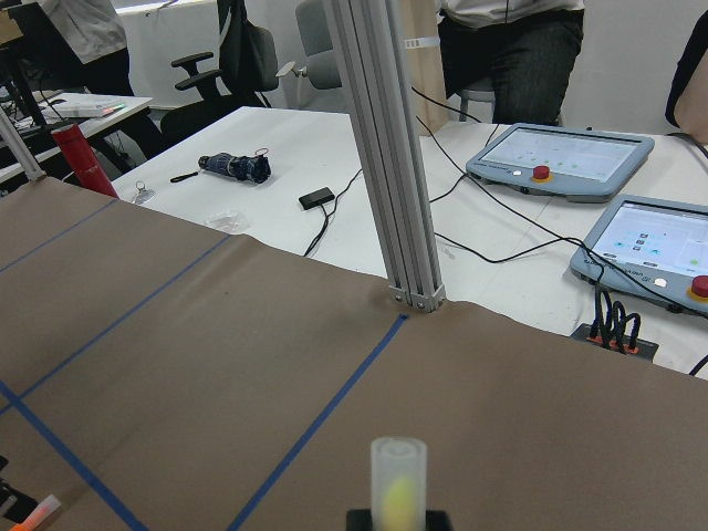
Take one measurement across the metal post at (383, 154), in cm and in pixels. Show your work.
Real span ≈ 6.6 cm
Edges: (359, 158), (419, 149)
Apparent span = √((419 - 359)² + (158 - 149)²) = 61 px
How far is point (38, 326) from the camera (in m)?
0.805
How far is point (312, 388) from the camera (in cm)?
58.2
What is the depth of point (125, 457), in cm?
56.4
